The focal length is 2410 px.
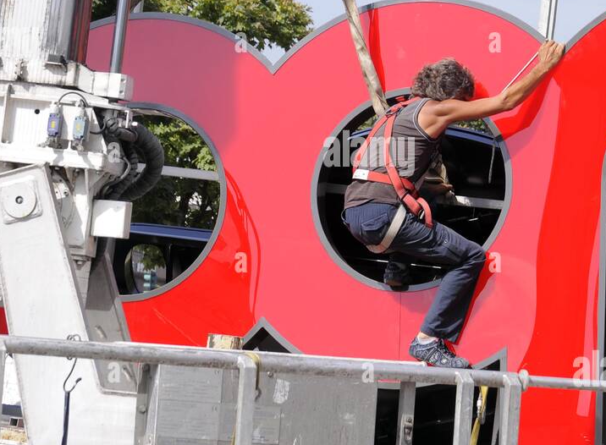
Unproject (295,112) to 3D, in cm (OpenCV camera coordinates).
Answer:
(-6, -92, 2014)

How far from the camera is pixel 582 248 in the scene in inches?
728

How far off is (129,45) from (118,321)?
4.64 meters

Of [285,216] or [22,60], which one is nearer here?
[22,60]

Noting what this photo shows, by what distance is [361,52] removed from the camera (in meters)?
19.6

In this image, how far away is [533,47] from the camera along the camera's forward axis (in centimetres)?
1904

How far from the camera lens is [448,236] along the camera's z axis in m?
16.1

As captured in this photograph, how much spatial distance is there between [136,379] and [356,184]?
244cm

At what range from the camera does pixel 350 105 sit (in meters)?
19.8

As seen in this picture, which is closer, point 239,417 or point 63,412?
point 239,417

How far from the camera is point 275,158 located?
20134mm

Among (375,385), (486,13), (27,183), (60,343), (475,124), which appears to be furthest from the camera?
(475,124)

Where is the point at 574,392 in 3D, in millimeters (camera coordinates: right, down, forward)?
(2013, 1260, 17874)

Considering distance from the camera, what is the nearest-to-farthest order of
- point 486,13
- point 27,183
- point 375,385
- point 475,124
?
point 375,385 → point 27,183 → point 486,13 → point 475,124

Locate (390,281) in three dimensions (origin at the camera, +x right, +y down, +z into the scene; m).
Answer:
(0.69, 0.47, 19.12)

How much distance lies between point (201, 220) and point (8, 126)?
46.2 meters

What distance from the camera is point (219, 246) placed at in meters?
20.2

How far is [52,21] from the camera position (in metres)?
15.5

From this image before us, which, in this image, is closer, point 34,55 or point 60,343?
point 60,343

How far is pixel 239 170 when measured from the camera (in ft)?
66.4

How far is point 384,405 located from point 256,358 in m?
12.7

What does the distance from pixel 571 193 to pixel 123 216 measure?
4.35m

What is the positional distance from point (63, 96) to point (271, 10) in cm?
4797
